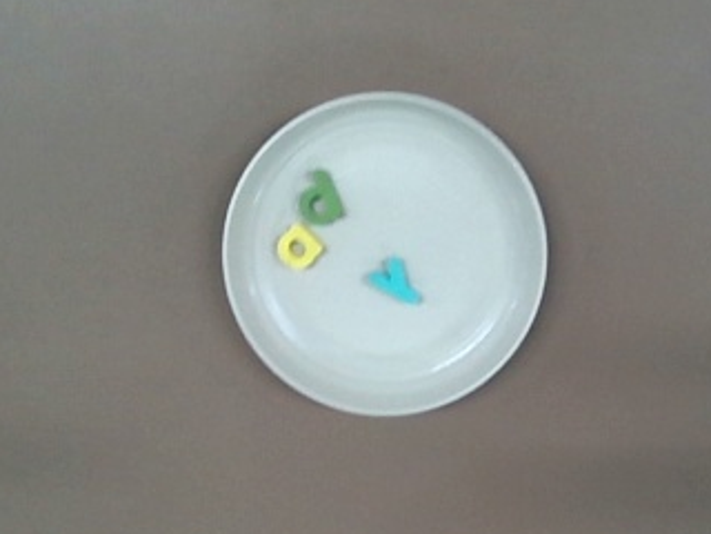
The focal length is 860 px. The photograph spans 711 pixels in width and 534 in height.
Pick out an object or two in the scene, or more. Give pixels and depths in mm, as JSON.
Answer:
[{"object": "beige plate", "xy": [461, 183], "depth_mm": 536}]

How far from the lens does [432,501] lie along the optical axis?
577 mm

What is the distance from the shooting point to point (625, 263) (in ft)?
1.781

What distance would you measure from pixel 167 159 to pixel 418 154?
15.6cm

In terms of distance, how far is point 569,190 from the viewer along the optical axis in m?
0.538

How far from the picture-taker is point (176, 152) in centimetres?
55.1

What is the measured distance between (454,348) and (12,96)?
315 millimetres

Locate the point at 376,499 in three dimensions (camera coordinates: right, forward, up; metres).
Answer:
(0.015, 0.580, -0.160)

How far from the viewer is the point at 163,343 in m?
0.572

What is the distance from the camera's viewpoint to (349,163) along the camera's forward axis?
1.769ft

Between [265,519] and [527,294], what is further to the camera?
[265,519]

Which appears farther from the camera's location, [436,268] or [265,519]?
[265,519]

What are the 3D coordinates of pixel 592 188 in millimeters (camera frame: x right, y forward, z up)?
(148, 537, 49)

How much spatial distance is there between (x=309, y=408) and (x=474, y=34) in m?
0.258

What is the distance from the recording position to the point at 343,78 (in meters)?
0.537

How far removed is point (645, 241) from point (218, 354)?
28.5 cm

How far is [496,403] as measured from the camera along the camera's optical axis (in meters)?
0.563
